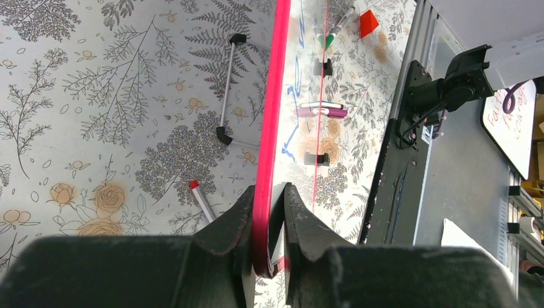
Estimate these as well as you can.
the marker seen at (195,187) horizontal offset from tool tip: Left: 8.8 centimeters
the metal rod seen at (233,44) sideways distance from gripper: Left: 5.3 centimeters
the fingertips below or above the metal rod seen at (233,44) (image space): Below
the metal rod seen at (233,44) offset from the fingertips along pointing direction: 28.1 centimeters
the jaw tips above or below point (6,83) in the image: Below
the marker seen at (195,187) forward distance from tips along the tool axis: 9.6 centimeters
